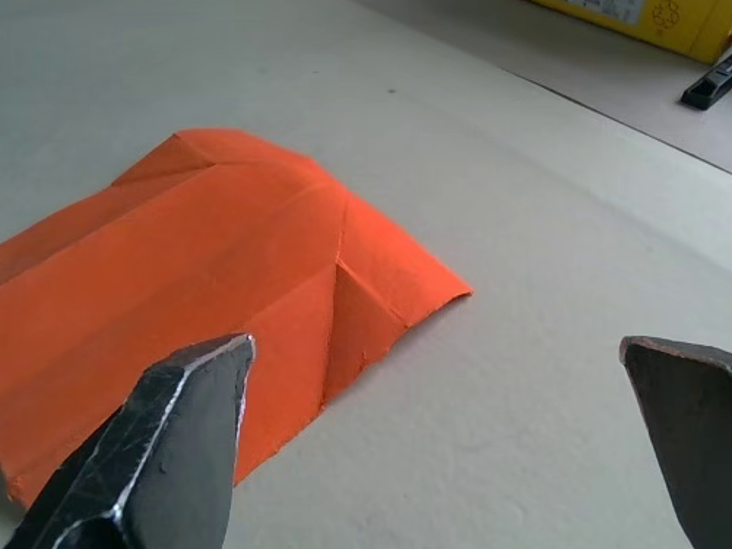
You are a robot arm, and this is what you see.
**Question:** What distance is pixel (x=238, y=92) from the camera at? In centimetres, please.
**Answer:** 29.7 cm or so.

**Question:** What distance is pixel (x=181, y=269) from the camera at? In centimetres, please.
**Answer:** 20.1 cm or so.

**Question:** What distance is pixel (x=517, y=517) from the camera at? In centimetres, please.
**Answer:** 14.1 cm or so.

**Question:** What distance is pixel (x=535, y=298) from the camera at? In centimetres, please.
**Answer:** 19.0 cm or so.

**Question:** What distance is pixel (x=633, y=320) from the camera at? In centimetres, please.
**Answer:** 18.1 cm or so.

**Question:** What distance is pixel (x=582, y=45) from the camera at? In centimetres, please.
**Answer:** 31.4 cm or so.

